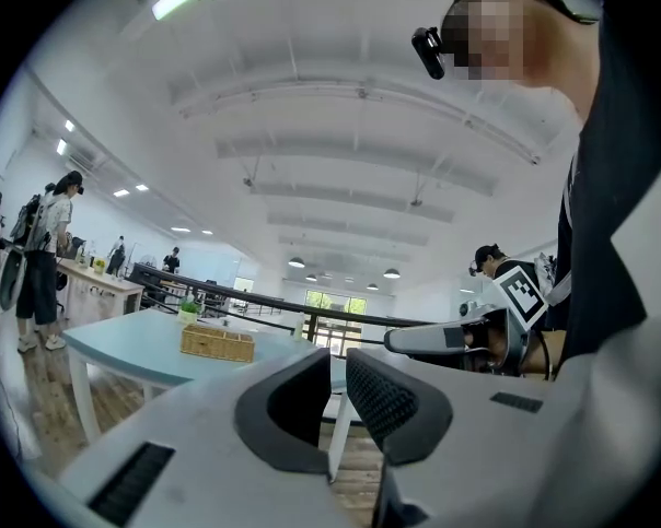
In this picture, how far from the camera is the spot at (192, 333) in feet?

Approximately 1.6 ft.

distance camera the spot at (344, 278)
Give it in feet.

Approximately 22.1 ft.

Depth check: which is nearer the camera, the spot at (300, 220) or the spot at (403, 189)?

The spot at (403, 189).

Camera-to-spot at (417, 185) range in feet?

Approximately 9.2 ft.

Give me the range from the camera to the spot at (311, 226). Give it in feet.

Approximately 16.9 ft.

